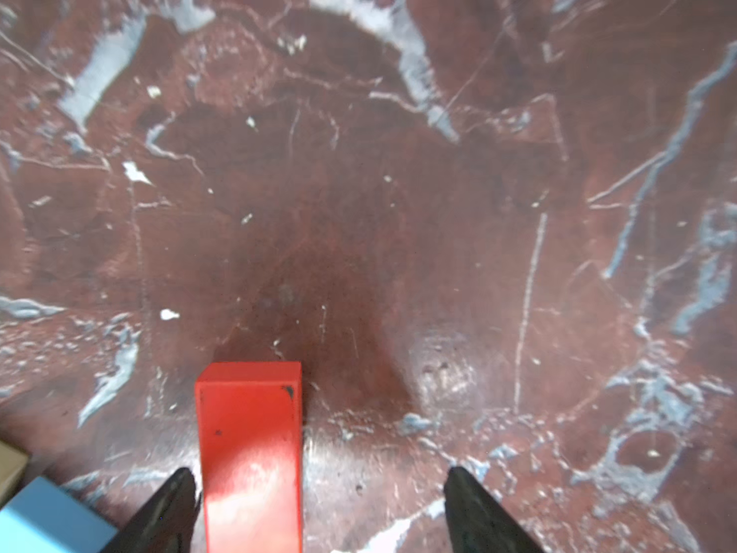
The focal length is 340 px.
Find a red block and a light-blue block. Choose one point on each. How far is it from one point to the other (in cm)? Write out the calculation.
Red block: pixel (245, 394), depth ≈ 9.5 cm
Light-blue block: pixel (40, 541), depth ≈ 10.2 cm
Offset in the image plane ≈ 7.7 cm
Depth offset = 10.2 − 9.5 = 0.7 cm
Straight-line distance = √(offset in the image plane² + depth offset²) = √(7.7² + 0.7²) = 7.7 cm
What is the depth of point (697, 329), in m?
0.109
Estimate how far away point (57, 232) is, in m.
0.101
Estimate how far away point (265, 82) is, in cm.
9.5
